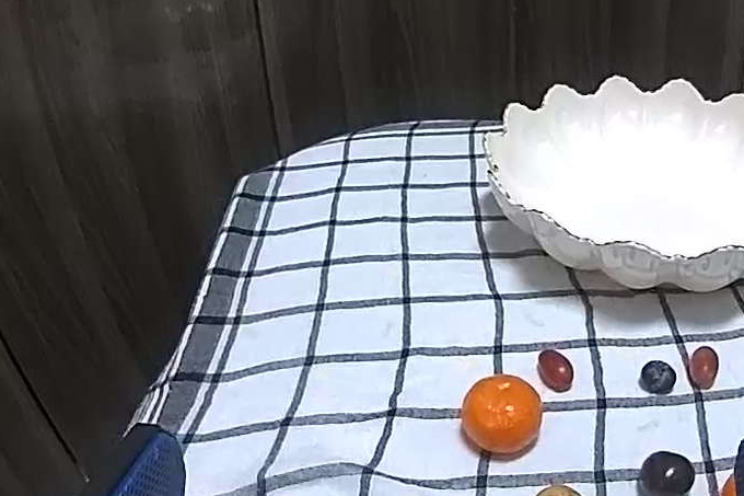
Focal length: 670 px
Operator: If you traced a finger across the picture starting from its right side, would it hit the mandarin at column 500, row 414 after the dark plum at column 664, row 476?
A. no
B. yes
Robot: B
Operator: Seen from the camera, does reaching the dark plum at column 664, row 476 from its left put the hand between the mandarin at column 500, row 414 and the dark plum at column 664, row 476?
A. no
B. yes
Robot: B
Operator: If y increases upward from the bottom of the image, is the y of the dark plum at column 664, row 476 minus the y of the red grape at column 555, row 370 positive or negative?
A. negative
B. positive
Robot: A
Operator: Of the two upright gridlines in a rule-of-thirds overlay, which one, right or left, is closer to the blueberry at column 657, row 375?
A. right
B. left
Robot: A
